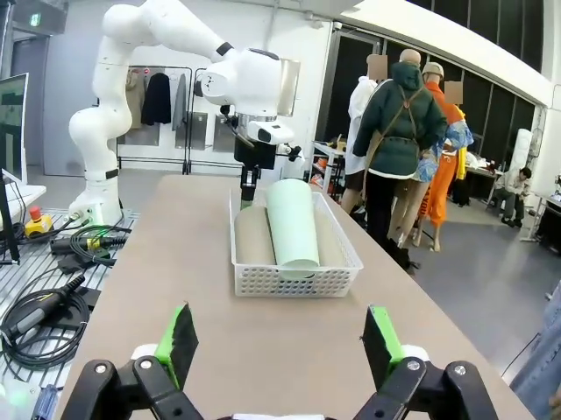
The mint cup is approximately 3 inches in width.
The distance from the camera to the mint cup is 20 inches.
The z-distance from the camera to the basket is 19 inches.
